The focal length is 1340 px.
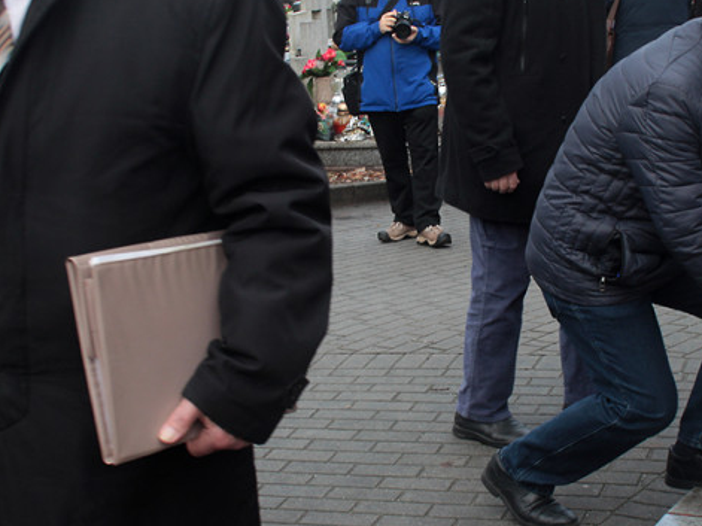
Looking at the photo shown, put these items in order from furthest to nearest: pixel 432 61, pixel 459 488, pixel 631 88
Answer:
1. pixel 432 61
2. pixel 459 488
3. pixel 631 88

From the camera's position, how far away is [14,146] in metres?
2.09

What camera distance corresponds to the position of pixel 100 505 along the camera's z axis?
2.13 metres

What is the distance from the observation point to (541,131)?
4.81m

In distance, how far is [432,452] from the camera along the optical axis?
5.00 metres

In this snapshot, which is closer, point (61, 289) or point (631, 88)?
point (61, 289)

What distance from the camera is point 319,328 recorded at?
2139mm

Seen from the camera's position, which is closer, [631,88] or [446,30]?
[631,88]

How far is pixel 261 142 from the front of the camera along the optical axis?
2078 mm

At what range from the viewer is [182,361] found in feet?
6.97

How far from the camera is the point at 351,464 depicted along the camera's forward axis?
16.2 ft

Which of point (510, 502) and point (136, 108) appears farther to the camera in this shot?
point (510, 502)

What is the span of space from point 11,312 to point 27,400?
0.14 meters

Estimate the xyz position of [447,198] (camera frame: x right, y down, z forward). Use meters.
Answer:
(0.36, -0.24, 4.96)

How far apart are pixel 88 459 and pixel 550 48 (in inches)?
122

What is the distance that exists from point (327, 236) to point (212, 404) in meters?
0.32

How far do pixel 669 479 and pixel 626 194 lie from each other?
1.13 meters

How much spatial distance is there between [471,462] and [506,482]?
2.19 ft

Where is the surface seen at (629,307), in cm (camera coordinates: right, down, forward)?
(80, 13, 382)

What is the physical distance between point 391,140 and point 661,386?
542 cm

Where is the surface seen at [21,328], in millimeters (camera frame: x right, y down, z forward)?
(-512, 102, 2126)

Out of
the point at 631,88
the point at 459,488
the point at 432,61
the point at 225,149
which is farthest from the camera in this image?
the point at 432,61

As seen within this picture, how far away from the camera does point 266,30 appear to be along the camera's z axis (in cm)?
212
